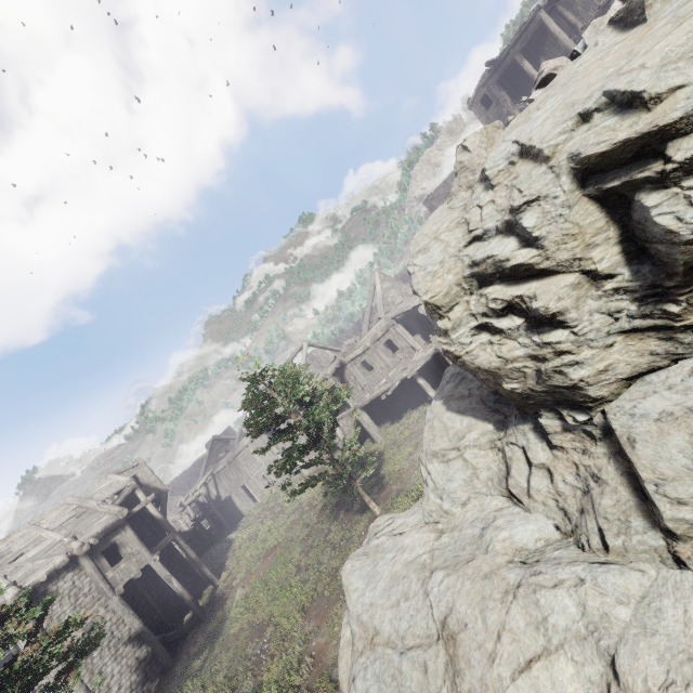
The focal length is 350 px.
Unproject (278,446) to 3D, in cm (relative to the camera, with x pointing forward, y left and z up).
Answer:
(3114, 608, -900)

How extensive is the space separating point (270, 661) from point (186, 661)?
8578mm

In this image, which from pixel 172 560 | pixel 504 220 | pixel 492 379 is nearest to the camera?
pixel 504 220

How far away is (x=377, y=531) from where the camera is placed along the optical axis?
928 cm

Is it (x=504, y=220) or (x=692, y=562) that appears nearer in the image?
(x=692, y=562)

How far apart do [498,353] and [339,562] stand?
1100cm

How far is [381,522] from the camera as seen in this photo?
9.84 metres

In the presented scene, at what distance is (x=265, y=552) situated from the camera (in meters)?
20.7

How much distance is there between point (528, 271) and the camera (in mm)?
4816

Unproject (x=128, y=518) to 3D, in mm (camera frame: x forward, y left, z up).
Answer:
(21422, 13489, -10611)

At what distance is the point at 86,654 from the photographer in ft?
37.1

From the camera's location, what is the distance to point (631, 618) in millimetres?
3590

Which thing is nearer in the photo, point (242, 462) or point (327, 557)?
point (327, 557)

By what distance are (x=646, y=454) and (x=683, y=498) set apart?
54cm

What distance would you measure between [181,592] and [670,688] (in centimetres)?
2245

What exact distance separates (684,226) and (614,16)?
3.42 meters

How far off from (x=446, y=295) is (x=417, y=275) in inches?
30.1

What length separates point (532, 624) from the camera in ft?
13.9

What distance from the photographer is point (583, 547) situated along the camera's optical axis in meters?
4.59

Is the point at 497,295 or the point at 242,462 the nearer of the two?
the point at 497,295

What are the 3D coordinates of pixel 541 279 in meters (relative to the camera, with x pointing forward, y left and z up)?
(4.78, -2.69, 0.92)

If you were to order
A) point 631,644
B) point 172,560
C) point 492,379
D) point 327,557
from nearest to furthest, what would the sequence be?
1. point 631,644
2. point 492,379
3. point 327,557
4. point 172,560

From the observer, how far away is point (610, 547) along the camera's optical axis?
14.0ft
